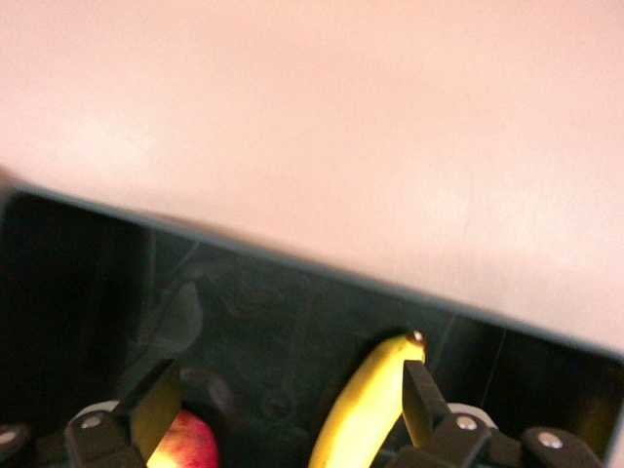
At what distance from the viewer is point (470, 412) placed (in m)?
0.108

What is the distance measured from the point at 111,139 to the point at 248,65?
111 mm

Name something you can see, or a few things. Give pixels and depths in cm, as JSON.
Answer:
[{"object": "box floor", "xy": [272, 312], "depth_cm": 27.7}, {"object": "red apple", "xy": [184, 443], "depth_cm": 23.4}, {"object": "banana", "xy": [367, 409], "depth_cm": 24.4}]

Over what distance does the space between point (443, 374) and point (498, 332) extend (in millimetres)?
53

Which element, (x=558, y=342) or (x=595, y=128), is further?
(x=595, y=128)

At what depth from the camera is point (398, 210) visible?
0.276m

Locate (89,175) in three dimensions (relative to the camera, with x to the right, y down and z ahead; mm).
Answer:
(-163, -46, 270)

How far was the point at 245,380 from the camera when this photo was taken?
0.921 feet

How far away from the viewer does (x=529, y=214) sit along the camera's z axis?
0.279 metres

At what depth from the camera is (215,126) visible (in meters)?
0.270

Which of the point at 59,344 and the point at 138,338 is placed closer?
the point at 59,344

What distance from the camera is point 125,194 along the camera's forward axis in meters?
0.272

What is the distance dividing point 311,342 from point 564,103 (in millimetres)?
255

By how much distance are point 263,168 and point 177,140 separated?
0.064m

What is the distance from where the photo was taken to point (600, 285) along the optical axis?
0.284 meters

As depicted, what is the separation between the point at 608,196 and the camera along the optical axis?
280 millimetres

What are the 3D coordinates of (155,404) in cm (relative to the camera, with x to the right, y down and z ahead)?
(-5.4, 5.7, 12.8)
